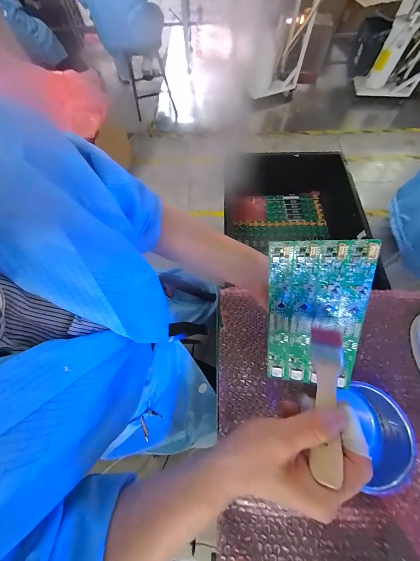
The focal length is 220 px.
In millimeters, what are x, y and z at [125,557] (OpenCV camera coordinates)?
(-69, 228, 178)

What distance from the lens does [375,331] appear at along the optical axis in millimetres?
397

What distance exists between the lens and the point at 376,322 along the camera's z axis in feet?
1.324

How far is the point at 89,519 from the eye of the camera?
193 mm

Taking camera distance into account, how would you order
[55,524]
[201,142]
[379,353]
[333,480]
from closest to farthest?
[333,480]
[55,524]
[379,353]
[201,142]

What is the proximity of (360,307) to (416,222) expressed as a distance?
0.779 m

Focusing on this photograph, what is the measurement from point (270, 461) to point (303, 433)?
3.2 cm

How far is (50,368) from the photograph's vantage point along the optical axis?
16.8 cm

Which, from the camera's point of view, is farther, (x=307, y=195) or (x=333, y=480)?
(x=307, y=195)

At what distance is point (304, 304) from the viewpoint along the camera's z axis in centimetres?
25.3

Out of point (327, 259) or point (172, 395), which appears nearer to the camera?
point (327, 259)

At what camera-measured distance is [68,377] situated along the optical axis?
7.09 inches

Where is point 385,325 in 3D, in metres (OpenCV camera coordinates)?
(0.330, 0.084, 0.405)

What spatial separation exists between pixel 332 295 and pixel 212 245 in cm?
17.2

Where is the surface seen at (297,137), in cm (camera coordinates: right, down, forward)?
(78.6, -127.4, 193.0)

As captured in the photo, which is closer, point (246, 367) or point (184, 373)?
point (246, 367)

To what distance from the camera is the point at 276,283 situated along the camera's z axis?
252mm

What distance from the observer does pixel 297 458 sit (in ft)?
0.527

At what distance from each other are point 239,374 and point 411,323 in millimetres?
341

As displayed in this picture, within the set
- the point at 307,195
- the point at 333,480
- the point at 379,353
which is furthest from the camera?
the point at 307,195

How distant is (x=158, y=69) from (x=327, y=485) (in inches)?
108.64

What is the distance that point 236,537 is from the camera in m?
0.296

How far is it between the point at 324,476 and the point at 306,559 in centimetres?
28.2
